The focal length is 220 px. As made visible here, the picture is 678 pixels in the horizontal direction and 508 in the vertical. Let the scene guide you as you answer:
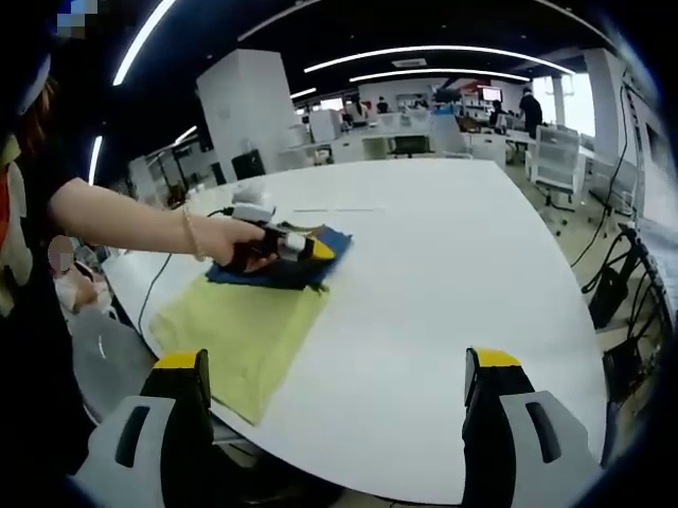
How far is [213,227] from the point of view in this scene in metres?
0.278

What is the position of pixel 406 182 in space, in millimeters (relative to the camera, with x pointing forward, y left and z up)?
(727, -244, 247)

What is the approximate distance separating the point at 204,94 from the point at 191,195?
7.825 ft

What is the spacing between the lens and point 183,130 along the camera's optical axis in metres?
4.000

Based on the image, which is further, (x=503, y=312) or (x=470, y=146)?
(x=470, y=146)

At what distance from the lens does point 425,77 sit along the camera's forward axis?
14.373ft

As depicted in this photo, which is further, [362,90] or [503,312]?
[362,90]

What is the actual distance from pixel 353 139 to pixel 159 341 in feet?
8.142

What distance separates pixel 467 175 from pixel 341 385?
81.1 cm

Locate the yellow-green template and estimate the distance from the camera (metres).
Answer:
(238, 338), 0.315 metres

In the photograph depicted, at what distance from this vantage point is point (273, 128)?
2908 millimetres

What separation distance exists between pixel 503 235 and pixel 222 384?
573 millimetres

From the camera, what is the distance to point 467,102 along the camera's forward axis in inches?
157.89

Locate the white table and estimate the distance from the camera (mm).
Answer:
[445, 265], 356 mm

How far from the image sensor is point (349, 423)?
187 millimetres

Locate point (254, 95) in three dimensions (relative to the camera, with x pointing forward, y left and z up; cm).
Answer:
(249.1, 117.0, 227.5)

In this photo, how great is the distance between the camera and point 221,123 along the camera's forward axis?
2693mm

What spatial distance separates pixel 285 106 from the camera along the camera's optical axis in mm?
3007
